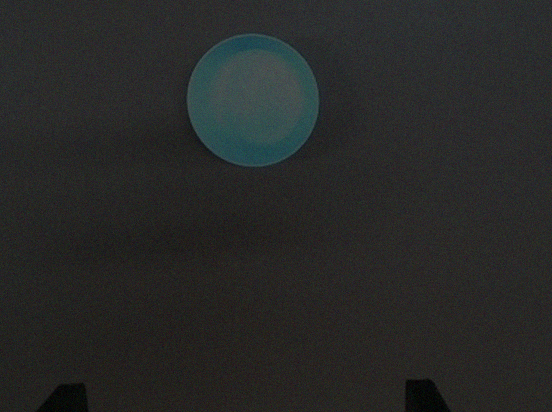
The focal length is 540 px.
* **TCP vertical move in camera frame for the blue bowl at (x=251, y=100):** Up.
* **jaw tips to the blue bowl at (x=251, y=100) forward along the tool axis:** 37.9 cm.
